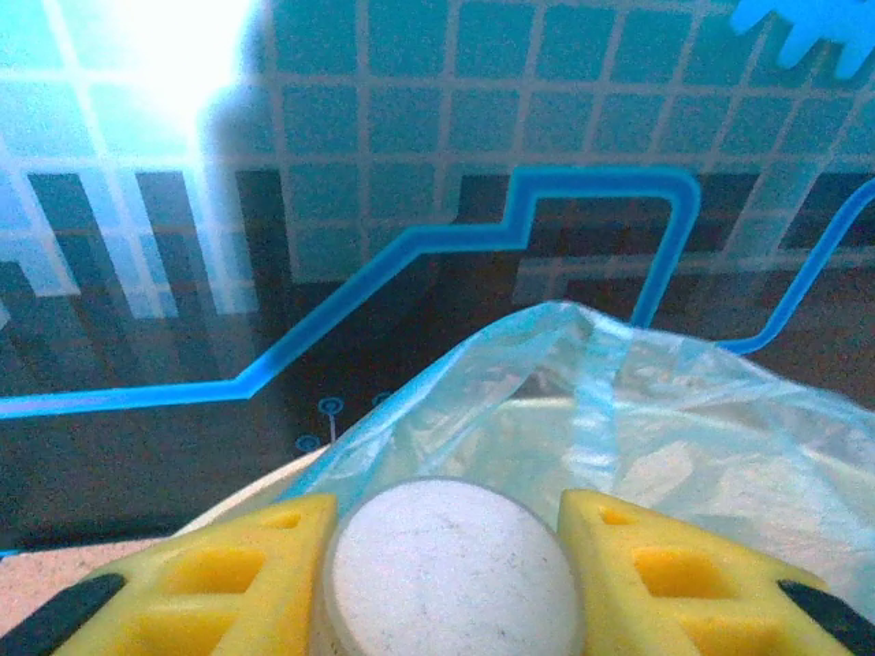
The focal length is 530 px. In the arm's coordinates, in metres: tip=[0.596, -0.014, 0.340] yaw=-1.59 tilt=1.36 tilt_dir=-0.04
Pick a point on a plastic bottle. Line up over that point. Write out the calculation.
Plastic bottle: pixel (451, 588)
Going straight down, the gripper lands at: (444, 522)
Offset right in the image ~ -0.001 m
Offset up in the image ~ -0.018 m
Image right, in the arm's axes = (cos(yaw), sin(yaw)) = (cos(-1.59), sin(-1.59)) = (-0.019, -1.000)
Image up, in the arm's axes = (-sin(yaw), cos(yaw)) = (1.000, -0.019)
Move = offset right * image right + offset up * image up = -0.001 * (-0.019, -1.000) + (-0.018) * (1.000, -0.019) = (-0.018, 0.001) m
Goal = tip + move = (0.596, -0.014) + (-0.018, 0.001) = (0.578, -0.013) m
Length of the move = sqrt((-0.018)**2 + 0.001**2) = 0.018 m
Lined up before the move (within 0.02 m)? 0.018 < 0.02, so yes
